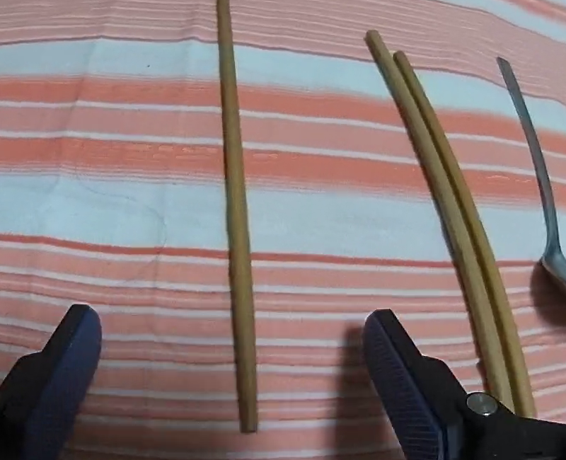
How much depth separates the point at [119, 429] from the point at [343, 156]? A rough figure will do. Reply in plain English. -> Something like 0.06 meters.
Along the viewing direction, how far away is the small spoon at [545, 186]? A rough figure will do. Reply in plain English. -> Its depth is about 0.18 meters.
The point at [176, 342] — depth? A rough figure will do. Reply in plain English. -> Around 0.12 meters.
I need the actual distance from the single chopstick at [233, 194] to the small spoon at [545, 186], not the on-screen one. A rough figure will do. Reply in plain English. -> They're about 0.15 meters apart.
